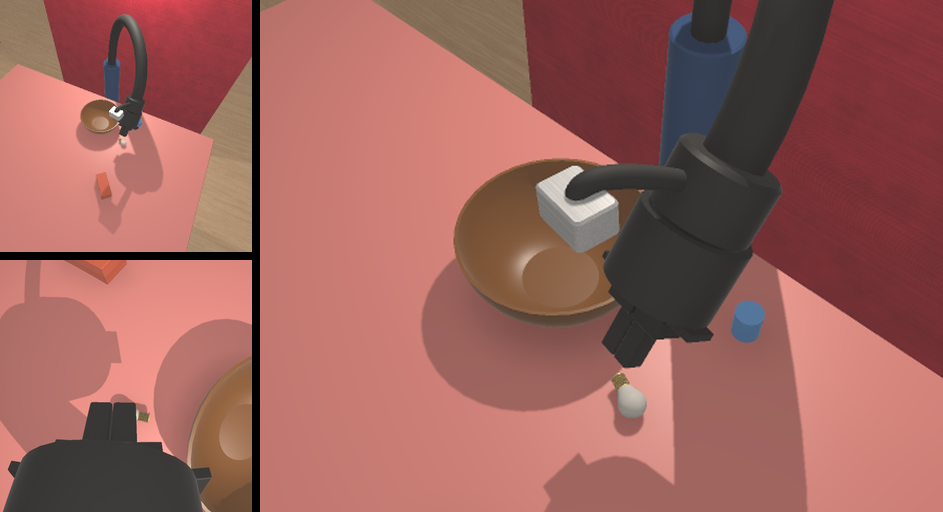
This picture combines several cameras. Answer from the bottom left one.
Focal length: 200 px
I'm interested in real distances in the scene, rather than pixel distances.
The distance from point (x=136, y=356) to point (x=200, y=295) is eleven centimetres.
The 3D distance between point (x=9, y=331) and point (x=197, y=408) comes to twenty-six centimetres.
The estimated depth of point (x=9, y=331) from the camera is twenty-three centimetres.
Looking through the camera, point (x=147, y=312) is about twenty-two centimetres away.
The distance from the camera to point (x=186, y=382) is twenty-one centimetres.
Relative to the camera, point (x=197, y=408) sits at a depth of twenty-one centimetres.
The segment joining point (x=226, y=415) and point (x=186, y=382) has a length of six centimetres.
